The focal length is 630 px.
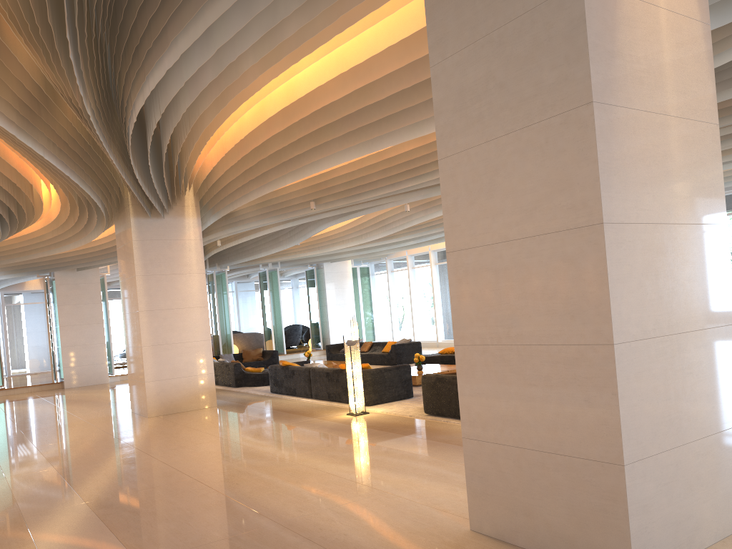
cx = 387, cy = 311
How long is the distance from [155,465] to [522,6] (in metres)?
6.05

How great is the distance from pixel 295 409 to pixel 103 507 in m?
4.99

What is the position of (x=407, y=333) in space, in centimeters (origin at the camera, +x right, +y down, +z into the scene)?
(74, 87, 2466)

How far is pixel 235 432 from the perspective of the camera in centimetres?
883

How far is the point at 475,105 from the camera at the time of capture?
12.9 ft

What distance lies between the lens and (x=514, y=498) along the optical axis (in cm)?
391

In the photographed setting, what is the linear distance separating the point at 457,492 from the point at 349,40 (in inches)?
171

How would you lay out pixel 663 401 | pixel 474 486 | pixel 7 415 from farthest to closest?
pixel 7 415, pixel 474 486, pixel 663 401

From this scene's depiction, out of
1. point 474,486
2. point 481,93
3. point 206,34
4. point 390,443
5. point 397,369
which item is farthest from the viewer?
point 397,369

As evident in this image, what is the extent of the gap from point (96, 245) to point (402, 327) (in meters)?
11.8

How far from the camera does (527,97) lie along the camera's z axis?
3.59 meters

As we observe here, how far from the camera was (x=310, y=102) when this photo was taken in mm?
7210

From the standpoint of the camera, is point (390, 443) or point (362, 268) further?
point (362, 268)

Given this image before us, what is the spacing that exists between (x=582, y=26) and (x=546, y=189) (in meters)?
0.84

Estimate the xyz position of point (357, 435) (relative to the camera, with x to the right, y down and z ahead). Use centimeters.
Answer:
(-38, 155, 788)

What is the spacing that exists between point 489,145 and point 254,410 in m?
8.03

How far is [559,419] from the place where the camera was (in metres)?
3.58

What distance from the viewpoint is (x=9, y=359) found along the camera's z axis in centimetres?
2462

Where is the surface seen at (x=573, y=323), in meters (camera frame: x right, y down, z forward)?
(1.01, 0.07, 3.45)

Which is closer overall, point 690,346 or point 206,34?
point 690,346

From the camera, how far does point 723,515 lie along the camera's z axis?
377 centimetres

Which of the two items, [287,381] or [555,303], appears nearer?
[555,303]

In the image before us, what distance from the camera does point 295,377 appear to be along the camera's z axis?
475 inches
